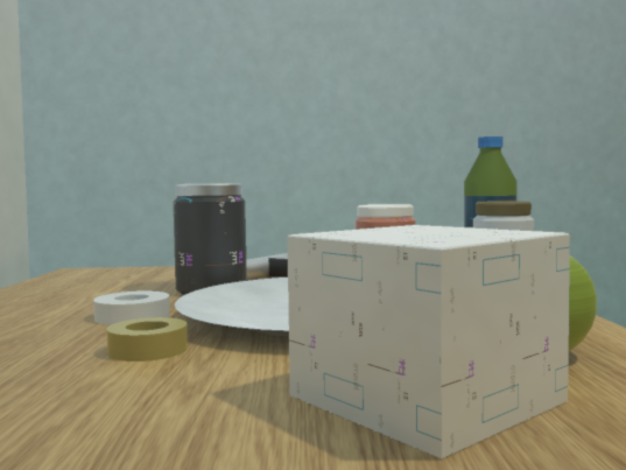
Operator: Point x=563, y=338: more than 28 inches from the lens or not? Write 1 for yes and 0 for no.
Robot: 0
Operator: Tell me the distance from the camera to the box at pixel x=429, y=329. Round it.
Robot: It's about 11 inches away.
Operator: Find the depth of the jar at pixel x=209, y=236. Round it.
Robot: Close to 27 inches.
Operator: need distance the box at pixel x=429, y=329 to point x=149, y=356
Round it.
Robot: Looks like 9 inches.
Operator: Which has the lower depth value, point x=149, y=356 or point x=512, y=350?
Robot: Point x=512, y=350 is closer to the camera.
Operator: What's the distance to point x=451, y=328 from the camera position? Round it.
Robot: I'd estimate 11 inches.
